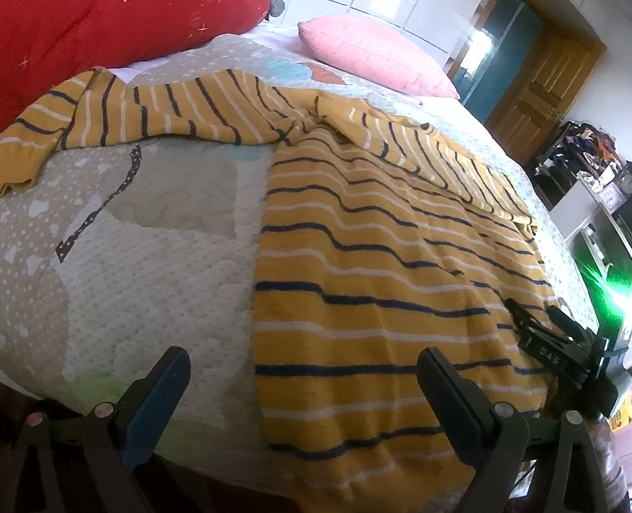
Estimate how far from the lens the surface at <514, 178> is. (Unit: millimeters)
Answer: 559mm.
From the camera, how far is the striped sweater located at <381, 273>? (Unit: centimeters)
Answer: 17.4cm.
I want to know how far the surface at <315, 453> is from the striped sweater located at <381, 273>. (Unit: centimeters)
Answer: 11.2cm.
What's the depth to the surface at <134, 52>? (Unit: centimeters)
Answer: 28.4cm.
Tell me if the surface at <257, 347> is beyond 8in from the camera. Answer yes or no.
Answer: No.
